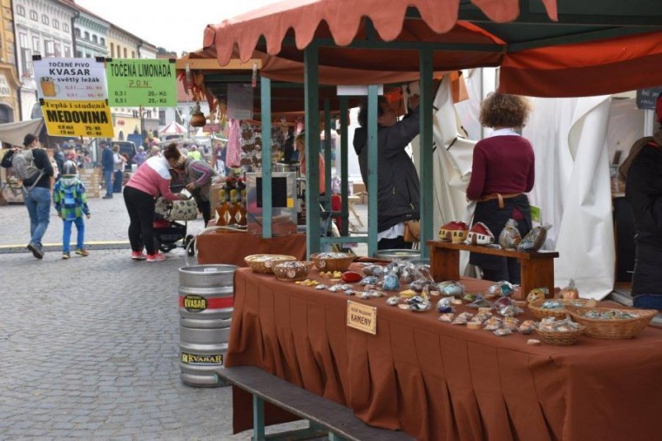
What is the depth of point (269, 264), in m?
4.258
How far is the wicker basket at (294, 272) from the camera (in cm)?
396.3
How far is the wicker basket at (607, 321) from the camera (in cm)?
256.6
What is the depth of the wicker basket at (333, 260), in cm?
415.6
